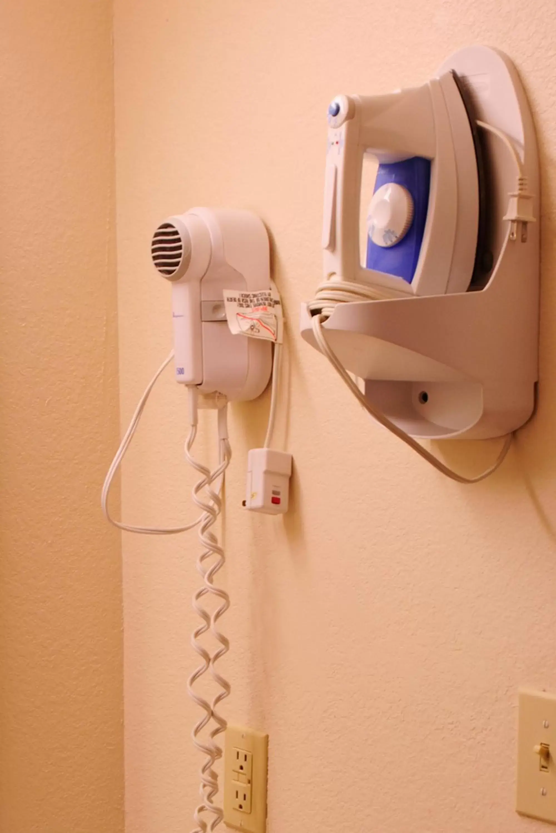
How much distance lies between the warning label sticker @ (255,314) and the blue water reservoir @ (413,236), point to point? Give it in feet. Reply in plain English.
Straight-line distance, the warning label sticker @ (255,314) to the blue water reservoir @ (413,236): 0.9 feet.
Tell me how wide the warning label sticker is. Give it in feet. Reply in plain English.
The breadth of the warning label sticker is about 0.2 feet.
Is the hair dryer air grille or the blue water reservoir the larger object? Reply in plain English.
Comparing the blue water reservoir with the hair dryer air grille by longest dimension, the larger is the blue water reservoir.
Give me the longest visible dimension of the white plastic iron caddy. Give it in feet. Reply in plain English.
Measured along its longest side, the white plastic iron caddy is about 1.0 feet.
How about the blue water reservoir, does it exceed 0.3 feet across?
no
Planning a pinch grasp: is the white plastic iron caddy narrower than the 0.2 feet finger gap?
no
